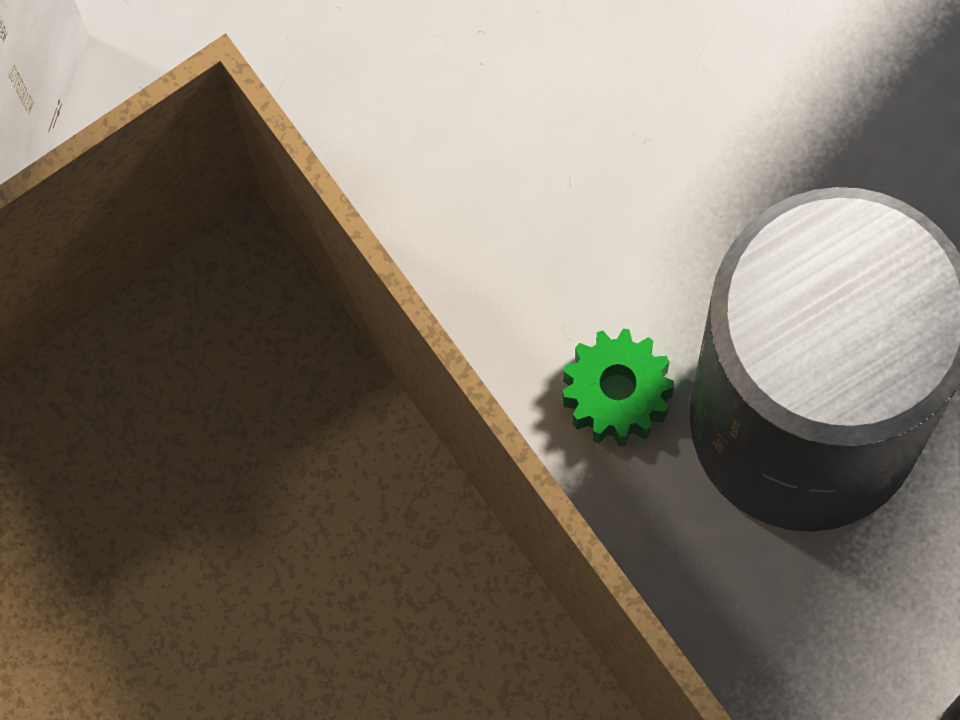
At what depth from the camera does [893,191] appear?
2.898ft

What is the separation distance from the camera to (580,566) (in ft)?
2.484

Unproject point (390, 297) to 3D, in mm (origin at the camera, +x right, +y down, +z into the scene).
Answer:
(-22, -16, 761)

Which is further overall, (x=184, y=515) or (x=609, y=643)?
(x=184, y=515)

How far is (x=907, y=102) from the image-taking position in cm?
89.0

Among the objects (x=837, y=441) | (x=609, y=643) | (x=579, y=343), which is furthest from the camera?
(x=579, y=343)

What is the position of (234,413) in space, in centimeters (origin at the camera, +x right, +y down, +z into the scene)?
(-7.0, 1.5, 86.9)

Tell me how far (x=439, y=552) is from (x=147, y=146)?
149 millimetres

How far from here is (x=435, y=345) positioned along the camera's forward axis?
2.465 feet

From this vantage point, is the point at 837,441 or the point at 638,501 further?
the point at 638,501

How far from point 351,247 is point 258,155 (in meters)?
0.070

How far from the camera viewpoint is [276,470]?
0.864 m

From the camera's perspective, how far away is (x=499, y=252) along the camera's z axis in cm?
88.2

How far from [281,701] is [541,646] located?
7.4cm

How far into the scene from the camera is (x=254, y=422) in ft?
2.847

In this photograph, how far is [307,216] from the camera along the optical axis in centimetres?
81.4

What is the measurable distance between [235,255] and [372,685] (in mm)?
131

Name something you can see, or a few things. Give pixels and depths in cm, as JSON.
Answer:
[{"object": "can", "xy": [826, 357], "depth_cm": 74.6}]
